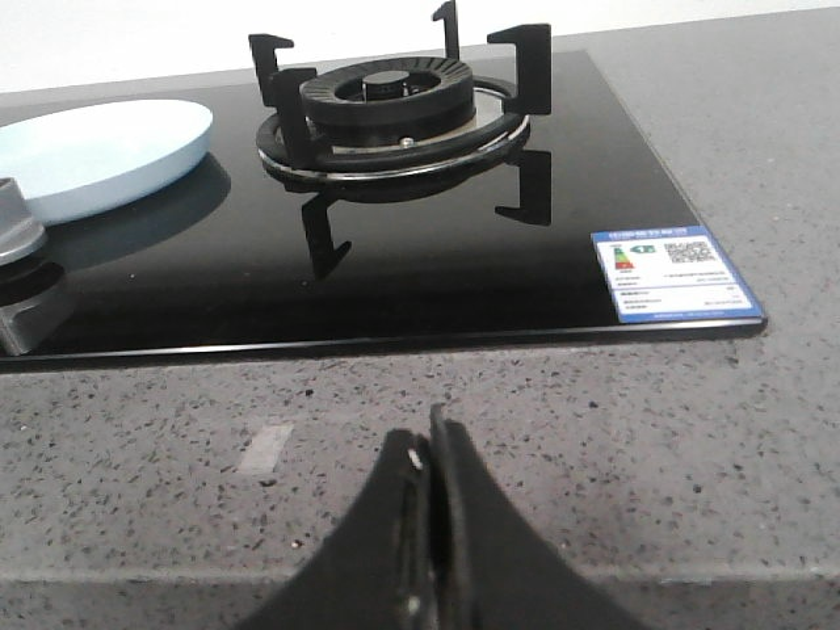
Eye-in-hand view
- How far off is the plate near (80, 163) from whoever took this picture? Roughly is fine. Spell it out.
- forty-three centimetres
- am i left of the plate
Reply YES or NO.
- NO
